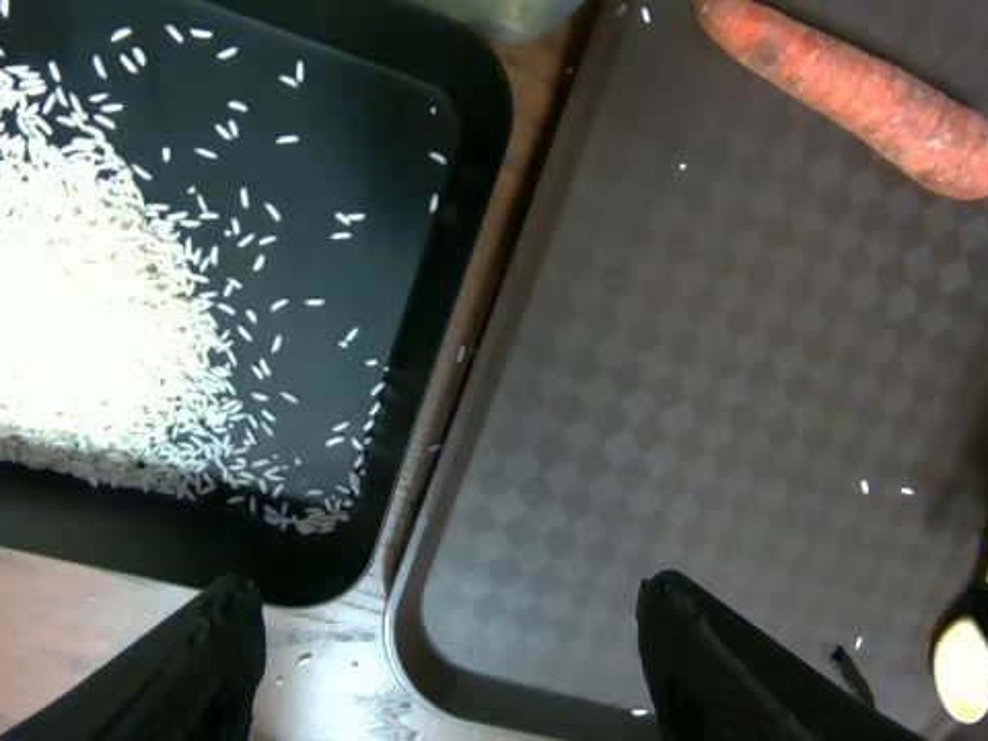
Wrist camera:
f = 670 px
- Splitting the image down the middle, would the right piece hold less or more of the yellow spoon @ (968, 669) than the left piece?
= more
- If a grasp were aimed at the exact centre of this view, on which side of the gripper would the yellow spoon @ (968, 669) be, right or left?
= right
